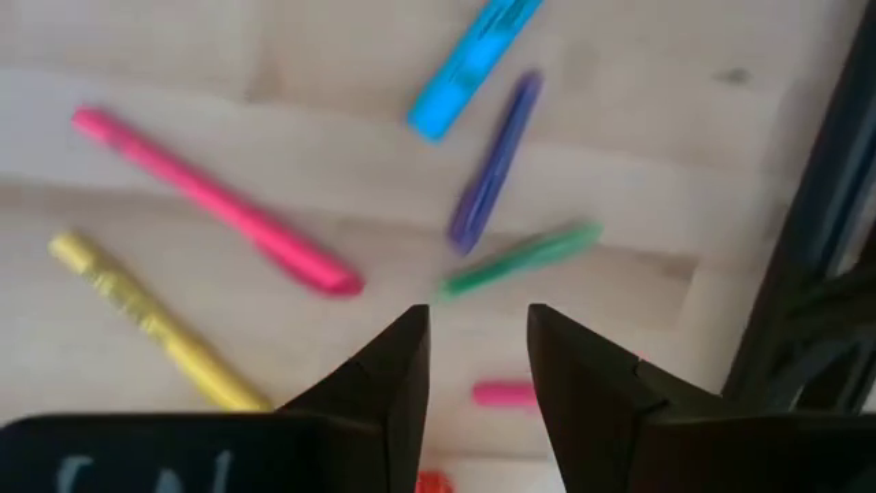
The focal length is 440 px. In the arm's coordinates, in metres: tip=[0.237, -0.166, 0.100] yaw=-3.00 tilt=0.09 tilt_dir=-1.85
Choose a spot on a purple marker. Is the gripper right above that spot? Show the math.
Purple marker: pixel (482, 192)
Going straight down, the gripper lands at: (454, 230)
Error right in the image ≈ 0.014 m
Error up in the image ≈ 0.018 m
Image right, in the arm's axes = (cos(yaw), sin(yaw)) = (cos(-3.00), sin(-3.00)) = (-0.990, -0.141)
Image up, in the arm's axes = (-sin(yaw), cos(yaw)) = (0.141, -0.990)
Move = error right × image right + error up × image up = 0.014 × (-0.990, -0.141) + 0.018 × (0.141, -0.990) = (-0.011, -0.020) m
New position = tip + move = (0.237, -0.166) + (-0.011, -0.020) = (0.226, -0.186) m
Distance to move = √((-0.011)² + (-0.020)²) = 0.023 m
Lined up (within 0.02 m)? 0.023 ≥ 0.02, so no
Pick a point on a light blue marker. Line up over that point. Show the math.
Light blue marker: pixel (452, 88)
Going straight down, the gripper lands at: (454, 230)
Error right in the image ≈ -0.002 m
Error up in the image ≈ 0.064 m
Image right, in the arm's axes = (cos(yaw), sin(yaw)) = (cos(-3.00), sin(-3.00)) = (-0.990, -0.141)
Image up, in the arm's axes = (-sin(yaw), cos(yaw)) = (0.141, -0.990)
Move = error right × image right + error up × image up = -0.002 × (-0.990, -0.141) + 0.064 × (0.141, -0.990) = (0.011, -0.063) m
New position = tip + move = (0.237, -0.166) + (0.011, -0.063) = (0.248, -0.229) m
Distance to move = √(0.011² + (-0.063)²) = 0.064 m
Lined up to begin with (within 0.02 m)? 0.064 ≥ 0.02, so no
